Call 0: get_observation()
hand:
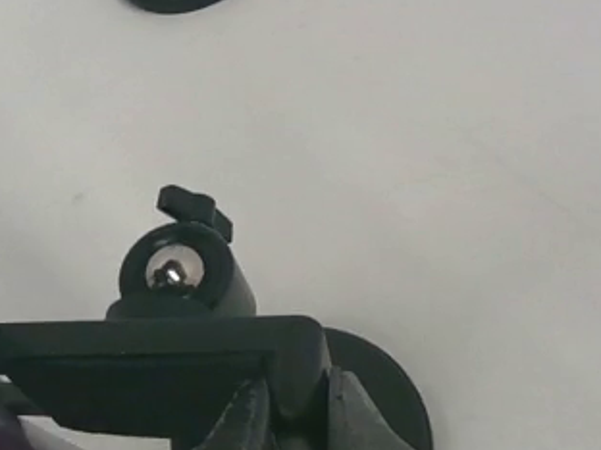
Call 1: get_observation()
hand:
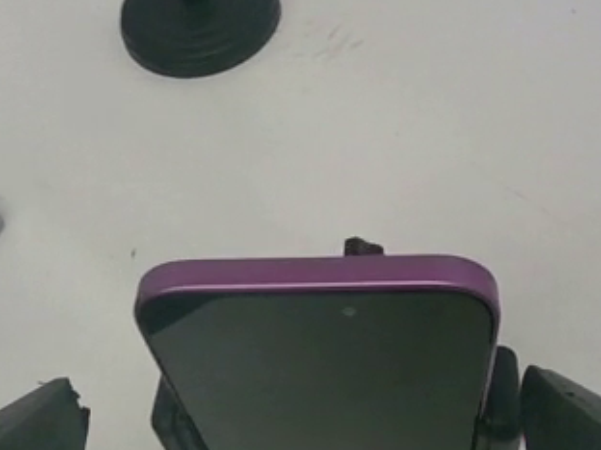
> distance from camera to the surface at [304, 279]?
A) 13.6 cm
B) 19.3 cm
A
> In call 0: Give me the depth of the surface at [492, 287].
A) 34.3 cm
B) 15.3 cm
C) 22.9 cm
A
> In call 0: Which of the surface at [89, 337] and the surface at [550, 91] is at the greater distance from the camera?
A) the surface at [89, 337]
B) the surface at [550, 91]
B
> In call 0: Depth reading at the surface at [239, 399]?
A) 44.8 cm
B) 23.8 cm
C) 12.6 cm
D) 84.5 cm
C
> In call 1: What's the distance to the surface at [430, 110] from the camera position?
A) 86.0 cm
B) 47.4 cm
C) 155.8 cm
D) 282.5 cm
B
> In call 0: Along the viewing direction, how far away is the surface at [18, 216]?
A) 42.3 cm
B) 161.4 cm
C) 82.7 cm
A
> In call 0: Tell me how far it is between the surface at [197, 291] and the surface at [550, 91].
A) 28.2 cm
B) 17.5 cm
A
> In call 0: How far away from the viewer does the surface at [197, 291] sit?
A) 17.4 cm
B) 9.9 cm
A
